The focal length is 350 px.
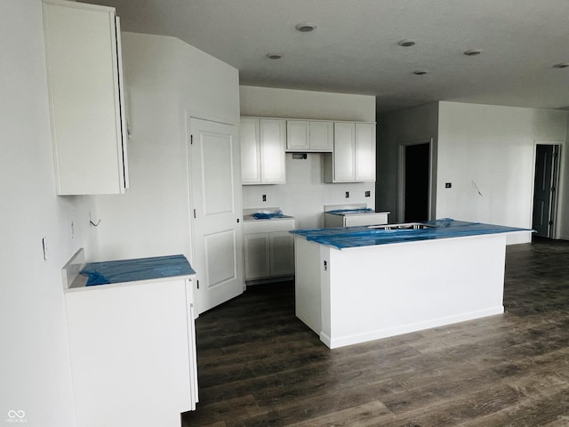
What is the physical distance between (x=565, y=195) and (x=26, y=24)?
9.30m

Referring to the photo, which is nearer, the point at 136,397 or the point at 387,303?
the point at 136,397

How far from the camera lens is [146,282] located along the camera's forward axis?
1866mm

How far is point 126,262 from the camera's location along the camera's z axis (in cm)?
232

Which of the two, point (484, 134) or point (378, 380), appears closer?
point (378, 380)

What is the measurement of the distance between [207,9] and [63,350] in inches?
101

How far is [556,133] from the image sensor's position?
7.31 metres

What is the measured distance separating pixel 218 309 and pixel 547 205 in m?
7.66

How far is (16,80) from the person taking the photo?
1311mm

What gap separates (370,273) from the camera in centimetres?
301

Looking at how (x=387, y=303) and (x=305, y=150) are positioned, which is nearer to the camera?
(x=387, y=303)

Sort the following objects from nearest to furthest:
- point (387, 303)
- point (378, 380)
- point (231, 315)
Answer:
point (378, 380)
point (387, 303)
point (231, 315)

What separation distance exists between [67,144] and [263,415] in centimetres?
187

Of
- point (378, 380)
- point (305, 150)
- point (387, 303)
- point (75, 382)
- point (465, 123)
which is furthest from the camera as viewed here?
point (465, 123)

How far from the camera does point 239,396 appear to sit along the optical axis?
230 cm

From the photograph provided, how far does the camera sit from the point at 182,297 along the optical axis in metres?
1.93

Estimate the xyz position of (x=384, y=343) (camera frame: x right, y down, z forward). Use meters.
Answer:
(0.85, 1.11, 3.00)

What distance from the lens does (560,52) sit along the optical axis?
3.82 meters

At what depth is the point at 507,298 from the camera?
409 centimetres

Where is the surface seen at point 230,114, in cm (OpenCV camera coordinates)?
(-64, -117, 416)

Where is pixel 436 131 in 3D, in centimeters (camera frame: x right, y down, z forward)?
(273, -147, 629)

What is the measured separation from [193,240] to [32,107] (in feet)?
7.45

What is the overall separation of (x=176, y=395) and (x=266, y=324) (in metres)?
1.55
